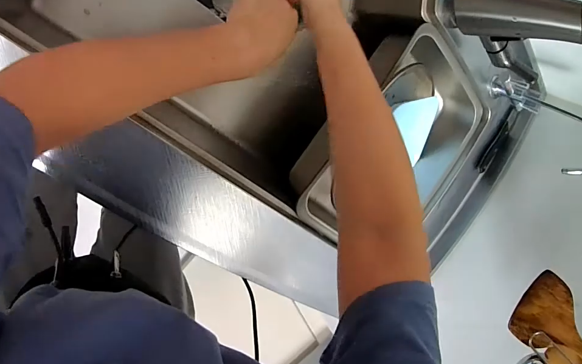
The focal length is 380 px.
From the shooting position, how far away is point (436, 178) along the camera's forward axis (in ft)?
2.10

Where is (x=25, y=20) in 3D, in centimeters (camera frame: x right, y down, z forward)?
(-35.2, -22.1, 38.0)

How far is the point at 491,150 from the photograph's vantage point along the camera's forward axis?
0.66m

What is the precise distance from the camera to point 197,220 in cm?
45.8

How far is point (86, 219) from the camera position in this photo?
0.65 m

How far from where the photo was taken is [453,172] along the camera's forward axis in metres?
0.65

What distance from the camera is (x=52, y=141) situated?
0.20 m

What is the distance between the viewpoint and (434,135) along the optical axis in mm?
689

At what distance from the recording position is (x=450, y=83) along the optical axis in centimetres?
67.4

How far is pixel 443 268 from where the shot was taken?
2.044 feet

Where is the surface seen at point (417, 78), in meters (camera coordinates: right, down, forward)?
(0.209, -0.155, 0.560)

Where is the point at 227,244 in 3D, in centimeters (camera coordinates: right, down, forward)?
(-8.1, 8.2, 48.6)
